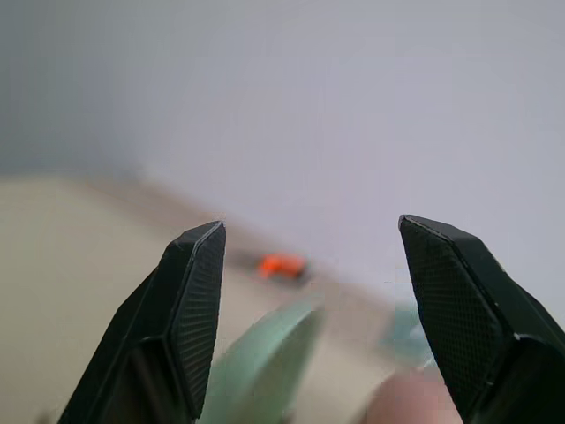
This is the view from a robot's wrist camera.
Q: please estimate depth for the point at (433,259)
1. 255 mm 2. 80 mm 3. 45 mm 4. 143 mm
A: 2
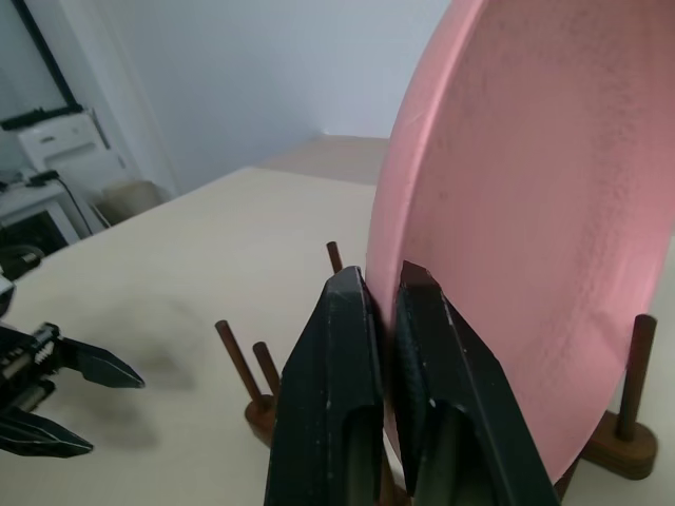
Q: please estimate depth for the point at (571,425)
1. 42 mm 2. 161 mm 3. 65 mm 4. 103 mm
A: 2
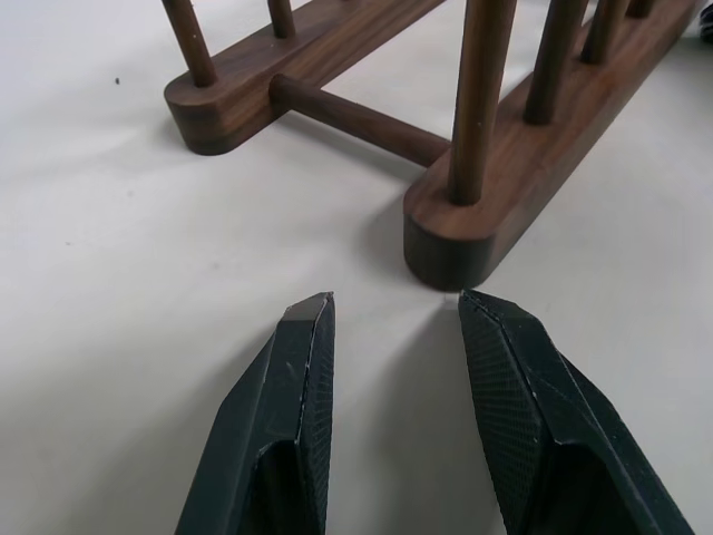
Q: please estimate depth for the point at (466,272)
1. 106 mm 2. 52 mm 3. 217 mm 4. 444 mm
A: 1
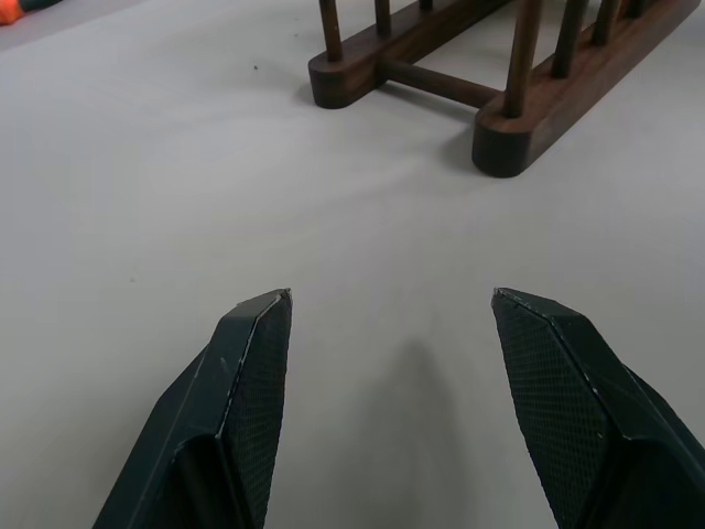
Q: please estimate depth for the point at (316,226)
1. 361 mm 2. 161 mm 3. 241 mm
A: 2
